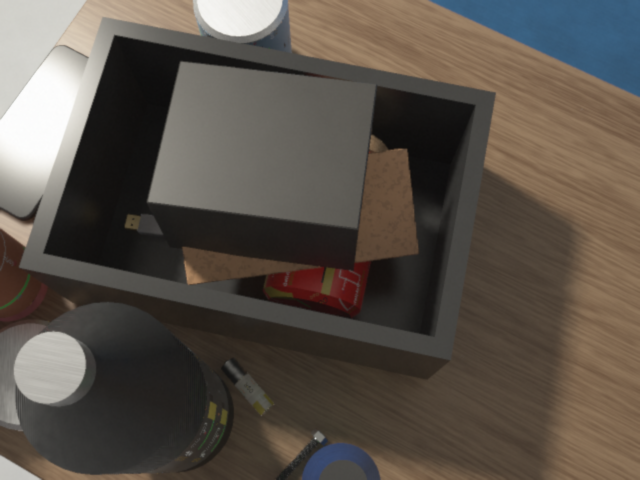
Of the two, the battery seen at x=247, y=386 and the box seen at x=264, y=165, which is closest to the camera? The box
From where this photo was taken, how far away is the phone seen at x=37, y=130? 68.9 cm
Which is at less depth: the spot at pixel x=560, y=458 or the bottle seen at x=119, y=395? The bottle seen at x=119, y=395
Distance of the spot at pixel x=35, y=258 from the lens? 54.1 cm
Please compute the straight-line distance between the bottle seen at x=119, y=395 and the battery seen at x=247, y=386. 26.3 cm
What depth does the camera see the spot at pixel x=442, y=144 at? 64.9 cm
